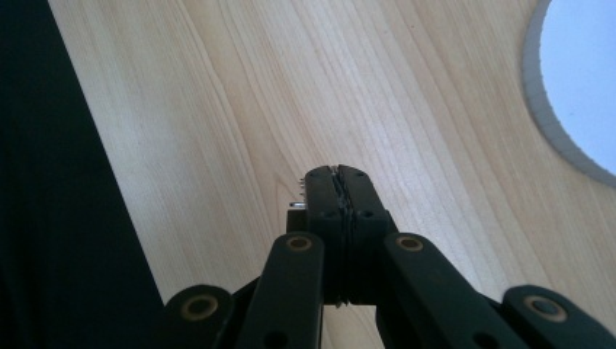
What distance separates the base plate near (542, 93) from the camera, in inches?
7.7 in
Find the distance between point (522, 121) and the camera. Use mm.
206 mm
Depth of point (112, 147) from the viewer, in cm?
21.2 cm
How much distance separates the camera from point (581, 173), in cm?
20.4 cm
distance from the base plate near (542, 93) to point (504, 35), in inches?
1.9 in
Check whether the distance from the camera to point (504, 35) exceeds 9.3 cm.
Yes
